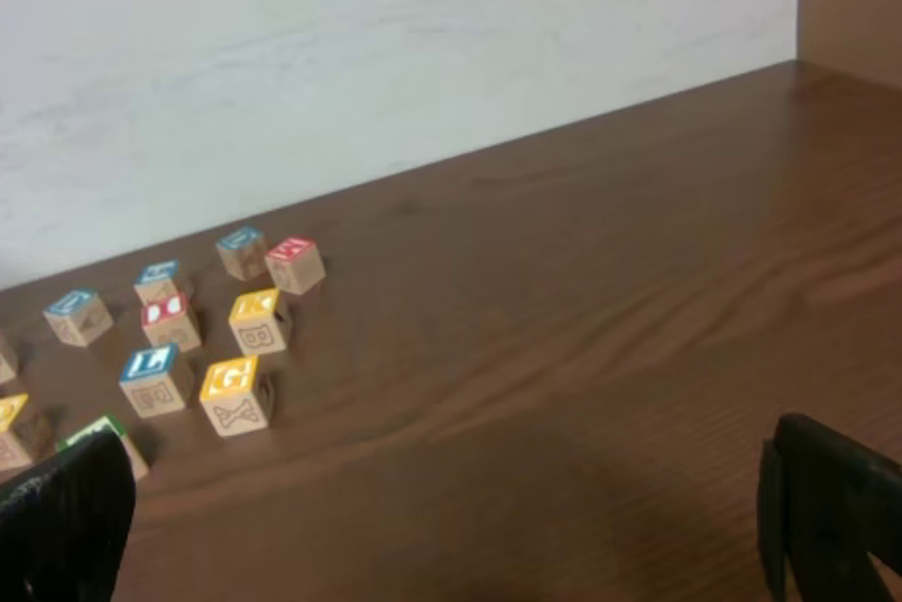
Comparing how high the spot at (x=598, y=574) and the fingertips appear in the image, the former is lower.
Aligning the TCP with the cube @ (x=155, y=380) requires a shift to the left.
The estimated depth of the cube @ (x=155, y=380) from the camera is 37 cm.
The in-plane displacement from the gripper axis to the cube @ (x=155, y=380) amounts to 17 cm left and 15 cm down.
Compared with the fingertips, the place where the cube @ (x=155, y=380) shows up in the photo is higher.
